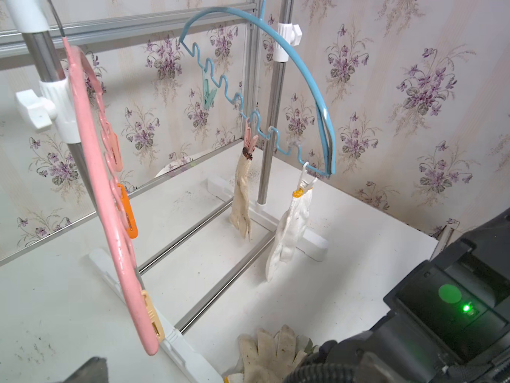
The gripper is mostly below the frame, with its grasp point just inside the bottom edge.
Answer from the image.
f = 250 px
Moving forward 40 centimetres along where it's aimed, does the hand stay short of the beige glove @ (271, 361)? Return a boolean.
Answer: false
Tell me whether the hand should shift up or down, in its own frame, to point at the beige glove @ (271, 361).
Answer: down
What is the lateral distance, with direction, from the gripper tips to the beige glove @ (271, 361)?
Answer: 6.7 centimetres to the right
